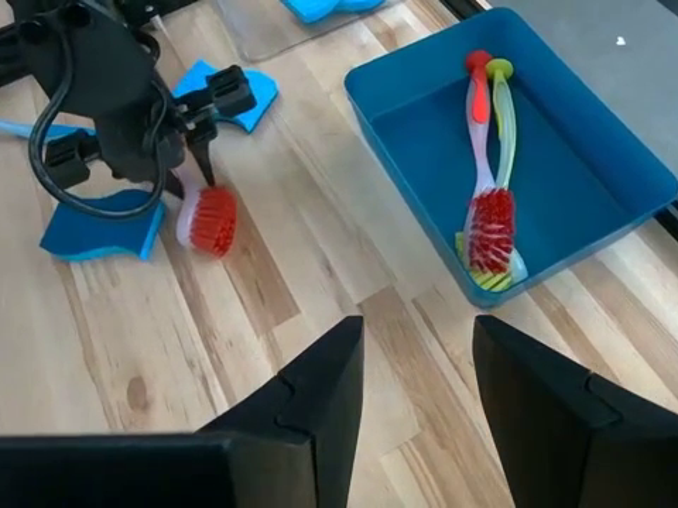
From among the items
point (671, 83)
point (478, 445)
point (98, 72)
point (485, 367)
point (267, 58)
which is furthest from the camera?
point (671, 83)

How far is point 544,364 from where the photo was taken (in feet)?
0.246

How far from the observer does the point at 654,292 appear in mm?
364

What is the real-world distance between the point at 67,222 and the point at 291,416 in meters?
0.490

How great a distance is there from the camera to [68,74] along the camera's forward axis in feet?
0.910

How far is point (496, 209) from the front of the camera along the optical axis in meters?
0.332

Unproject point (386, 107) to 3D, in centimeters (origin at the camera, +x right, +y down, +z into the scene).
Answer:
(5.1, -15.4, 47.8)

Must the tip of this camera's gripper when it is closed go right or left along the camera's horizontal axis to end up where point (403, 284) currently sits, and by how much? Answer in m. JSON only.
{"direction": "right", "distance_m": 0.037}

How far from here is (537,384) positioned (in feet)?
0.226

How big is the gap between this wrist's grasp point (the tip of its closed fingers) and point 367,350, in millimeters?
286

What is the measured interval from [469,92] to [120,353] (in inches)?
16.23

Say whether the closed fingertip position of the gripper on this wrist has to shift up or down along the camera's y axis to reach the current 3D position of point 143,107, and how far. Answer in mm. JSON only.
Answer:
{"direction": "up", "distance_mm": 124}

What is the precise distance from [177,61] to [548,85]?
427 mm

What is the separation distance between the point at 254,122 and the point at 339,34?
159 mm

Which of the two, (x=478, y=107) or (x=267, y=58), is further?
(x=267, y=58)

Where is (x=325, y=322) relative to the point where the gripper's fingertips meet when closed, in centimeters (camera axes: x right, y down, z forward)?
(-3.2, 4.1, 29.5)

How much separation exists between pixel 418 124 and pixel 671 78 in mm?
1527

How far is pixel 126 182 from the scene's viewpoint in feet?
1.649

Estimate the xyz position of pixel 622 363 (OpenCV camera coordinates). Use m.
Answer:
(0.228, 0.088, 0.346)

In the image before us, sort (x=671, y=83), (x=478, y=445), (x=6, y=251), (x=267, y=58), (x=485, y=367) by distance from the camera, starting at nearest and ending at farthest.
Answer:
(x=485, y=367), (x=478, y=445), (x=6, y=251), (x=267, y=58), (x=671, y=83)

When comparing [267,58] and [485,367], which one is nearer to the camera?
[485,367]

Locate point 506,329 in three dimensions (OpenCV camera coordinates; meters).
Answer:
(0.035, 0.016, 0.092)

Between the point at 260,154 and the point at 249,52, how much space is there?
0.150 m

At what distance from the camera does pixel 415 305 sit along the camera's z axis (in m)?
0.395

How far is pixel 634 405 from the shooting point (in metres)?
0.060

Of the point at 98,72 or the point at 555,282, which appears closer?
the point at 98,72

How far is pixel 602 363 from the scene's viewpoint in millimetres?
349
